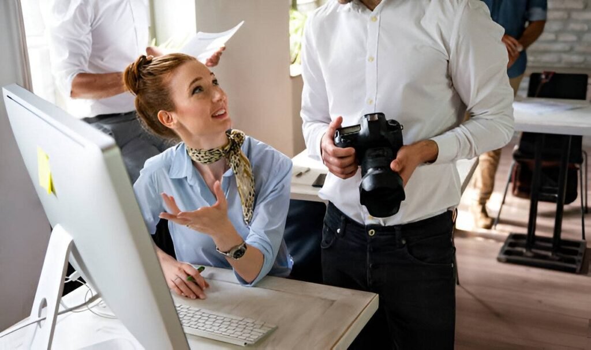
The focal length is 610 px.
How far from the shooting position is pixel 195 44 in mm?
1985

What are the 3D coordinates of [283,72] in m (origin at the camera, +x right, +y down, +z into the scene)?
(-0.08, -0.66, 3.93)

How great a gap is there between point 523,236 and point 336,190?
8.04 ft

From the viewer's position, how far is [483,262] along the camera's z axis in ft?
10.9

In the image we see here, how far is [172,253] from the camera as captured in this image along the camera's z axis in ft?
6.06

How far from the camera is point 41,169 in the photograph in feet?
3.00

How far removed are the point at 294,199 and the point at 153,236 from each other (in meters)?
0.62

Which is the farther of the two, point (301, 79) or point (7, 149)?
point (301, 79)

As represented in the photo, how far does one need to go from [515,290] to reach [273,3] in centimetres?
214

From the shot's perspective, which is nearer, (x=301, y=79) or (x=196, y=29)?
(x=196, y=29)

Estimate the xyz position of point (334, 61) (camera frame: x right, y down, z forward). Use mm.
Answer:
(95, -276, 1495)

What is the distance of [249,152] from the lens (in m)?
1.66

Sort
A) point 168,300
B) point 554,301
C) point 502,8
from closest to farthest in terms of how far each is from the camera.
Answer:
point 168,300
point 554,301
point 502,8

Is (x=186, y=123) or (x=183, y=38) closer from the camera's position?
(x=186, y=123)

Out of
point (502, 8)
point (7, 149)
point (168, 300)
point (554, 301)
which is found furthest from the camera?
point (502, 8)

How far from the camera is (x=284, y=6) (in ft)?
12.7

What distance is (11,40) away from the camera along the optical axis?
2102 millimetres

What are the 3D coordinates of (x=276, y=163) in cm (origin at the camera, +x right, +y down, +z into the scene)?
(-5, -3, 164)

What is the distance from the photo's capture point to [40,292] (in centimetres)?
110

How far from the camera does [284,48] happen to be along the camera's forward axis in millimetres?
3910

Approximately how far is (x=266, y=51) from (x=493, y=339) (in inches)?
81.6

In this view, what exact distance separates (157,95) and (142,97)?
6 centimetres

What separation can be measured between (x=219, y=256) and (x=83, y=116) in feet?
3.51
